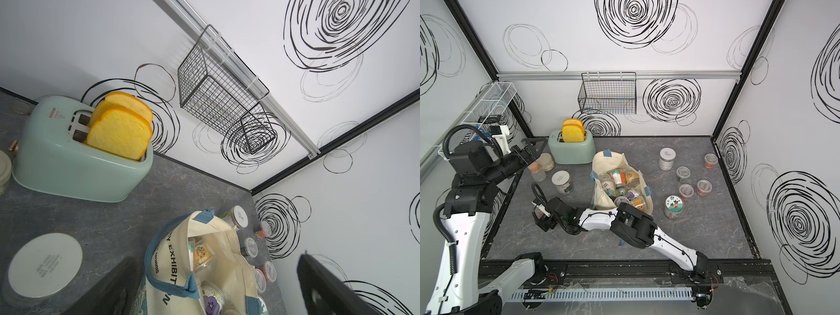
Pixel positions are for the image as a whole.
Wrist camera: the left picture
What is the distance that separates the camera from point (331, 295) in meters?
0.064

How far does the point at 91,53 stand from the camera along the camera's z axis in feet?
1.494

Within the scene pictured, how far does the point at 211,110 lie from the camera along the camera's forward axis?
0.628 meters

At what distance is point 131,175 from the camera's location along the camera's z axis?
0.401 meters

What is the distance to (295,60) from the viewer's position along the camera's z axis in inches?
20.22

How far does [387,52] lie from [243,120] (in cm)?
48.0

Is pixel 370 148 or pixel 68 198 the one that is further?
pixel 370 148

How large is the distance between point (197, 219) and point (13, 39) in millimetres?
551

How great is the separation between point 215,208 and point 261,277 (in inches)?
11.46

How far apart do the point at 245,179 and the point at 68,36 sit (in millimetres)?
864

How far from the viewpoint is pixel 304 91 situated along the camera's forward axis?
1.960 ft

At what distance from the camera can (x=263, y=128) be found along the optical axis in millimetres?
712

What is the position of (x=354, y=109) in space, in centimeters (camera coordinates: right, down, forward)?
(58.4, -18.4, 69.0)

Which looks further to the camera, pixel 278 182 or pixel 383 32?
pixel 278 182

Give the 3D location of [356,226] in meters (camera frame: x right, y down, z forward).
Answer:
(0.590, 0.258, 0.685)

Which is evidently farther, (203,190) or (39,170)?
(203,190)

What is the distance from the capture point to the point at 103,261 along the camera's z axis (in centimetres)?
40.3

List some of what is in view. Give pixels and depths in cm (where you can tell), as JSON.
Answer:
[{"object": "toaster", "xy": [75, 164], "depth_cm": 33.7}, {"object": "canvas bag", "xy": [222, 237]}, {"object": "black metal wire basket", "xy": [219, 103]}]
